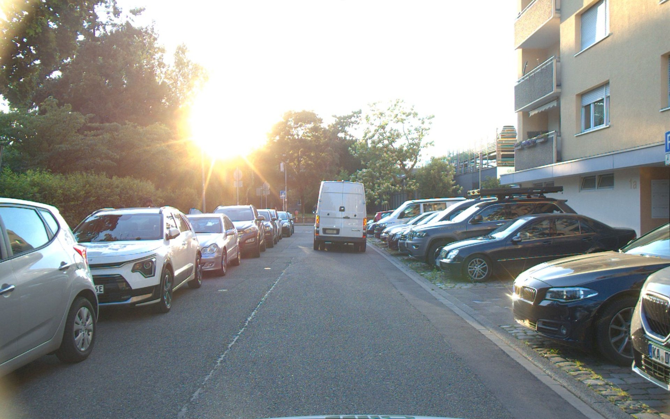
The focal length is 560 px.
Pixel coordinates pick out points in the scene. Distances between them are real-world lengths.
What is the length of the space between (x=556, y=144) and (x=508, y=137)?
41.9 m

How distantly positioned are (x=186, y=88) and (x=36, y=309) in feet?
190

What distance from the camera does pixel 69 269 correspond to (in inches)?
212

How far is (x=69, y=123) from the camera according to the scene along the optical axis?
2341cm

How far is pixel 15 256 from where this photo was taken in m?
4.69

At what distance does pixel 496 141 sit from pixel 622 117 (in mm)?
44437

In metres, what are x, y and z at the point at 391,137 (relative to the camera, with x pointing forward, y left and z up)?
(57.17, -5.19, 6.64)

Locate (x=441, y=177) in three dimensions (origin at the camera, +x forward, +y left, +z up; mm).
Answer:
(62416, -11213, 2963)

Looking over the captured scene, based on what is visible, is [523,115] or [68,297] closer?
[68,297]

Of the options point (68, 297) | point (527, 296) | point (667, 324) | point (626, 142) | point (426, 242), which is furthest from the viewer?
point (626, 142)

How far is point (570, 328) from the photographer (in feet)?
19.0

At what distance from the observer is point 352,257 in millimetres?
18813

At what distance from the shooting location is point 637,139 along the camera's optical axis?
16.4 meters

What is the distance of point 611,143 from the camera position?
1791 centimetres

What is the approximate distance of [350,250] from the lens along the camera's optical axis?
22.6 meters

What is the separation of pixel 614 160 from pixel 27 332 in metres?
16.0

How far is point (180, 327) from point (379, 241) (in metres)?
23.7

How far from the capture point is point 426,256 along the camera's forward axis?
15033mm

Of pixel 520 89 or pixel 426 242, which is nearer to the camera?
pixel 426 242

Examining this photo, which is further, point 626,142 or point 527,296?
point 626,142

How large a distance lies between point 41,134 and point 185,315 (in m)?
17.6

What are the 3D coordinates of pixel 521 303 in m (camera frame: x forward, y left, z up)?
(6.71, -2.16, -1.10)

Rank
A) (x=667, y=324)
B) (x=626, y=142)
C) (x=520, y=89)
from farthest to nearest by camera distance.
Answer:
(x=520, y=89) > (x=626, y=142) > (x=667, y=324)
